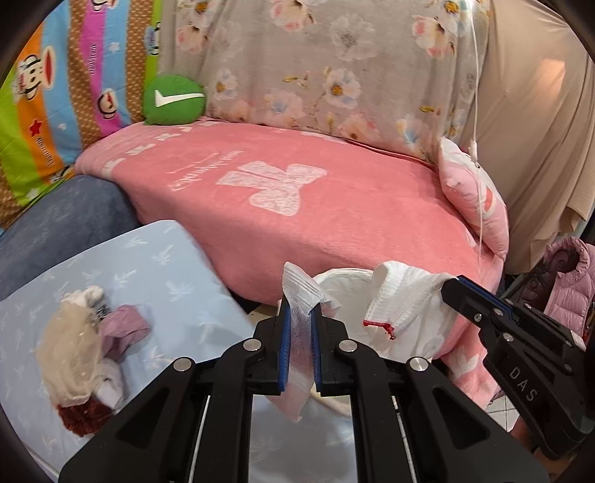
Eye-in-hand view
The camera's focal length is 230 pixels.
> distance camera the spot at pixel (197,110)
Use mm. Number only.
959
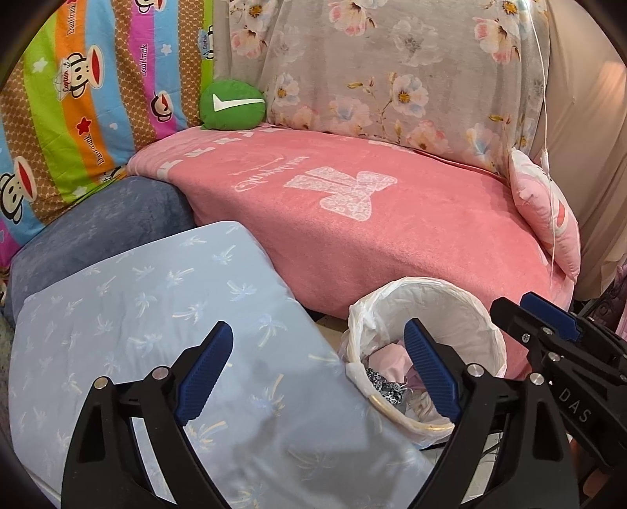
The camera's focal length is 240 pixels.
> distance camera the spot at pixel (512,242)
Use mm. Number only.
435
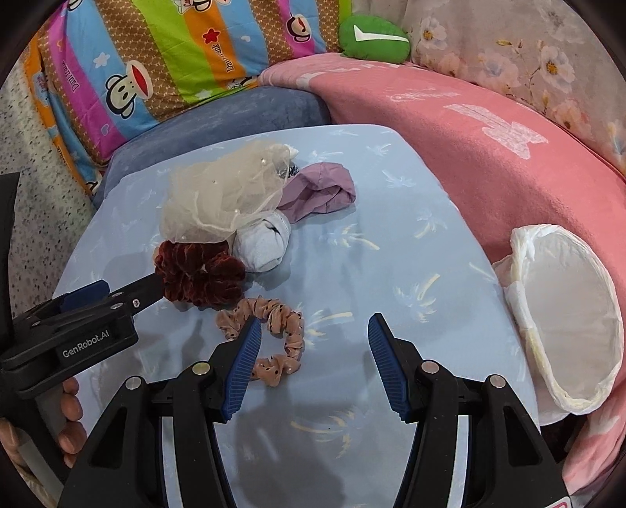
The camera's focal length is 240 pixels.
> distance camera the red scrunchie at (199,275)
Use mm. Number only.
195
